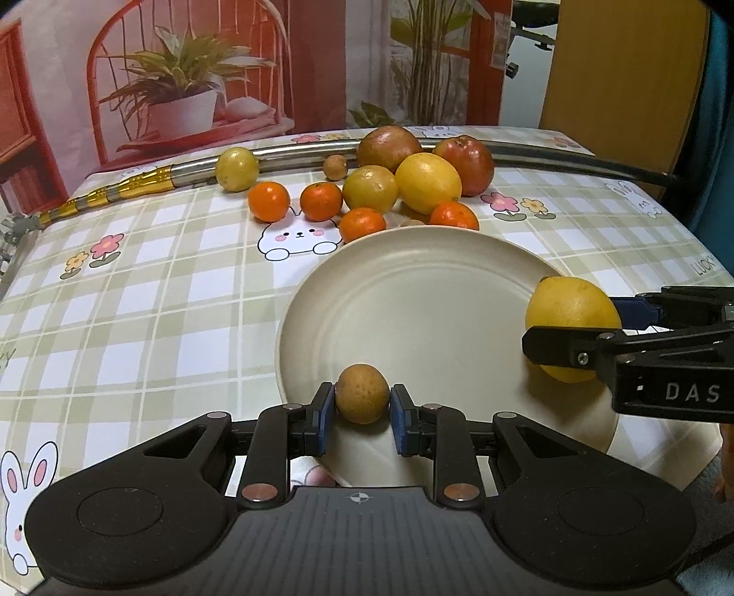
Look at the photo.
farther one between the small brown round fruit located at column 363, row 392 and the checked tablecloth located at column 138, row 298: the checked tablecloth
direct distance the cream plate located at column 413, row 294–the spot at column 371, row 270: 1.2 in
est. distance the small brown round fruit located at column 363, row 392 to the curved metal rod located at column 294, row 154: 11.4 in
